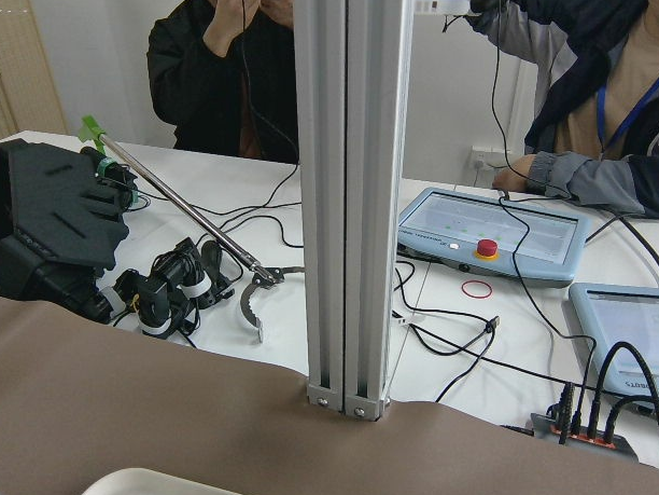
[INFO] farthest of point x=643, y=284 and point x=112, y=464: Point x=643, y=284
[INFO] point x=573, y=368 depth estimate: 0.61 m
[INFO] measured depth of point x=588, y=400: 0.55 m
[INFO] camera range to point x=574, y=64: 1.05 m
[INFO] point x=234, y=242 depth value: 0.80 m
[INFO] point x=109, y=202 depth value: 0.76 m
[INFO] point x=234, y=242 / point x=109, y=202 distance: 0.20 m
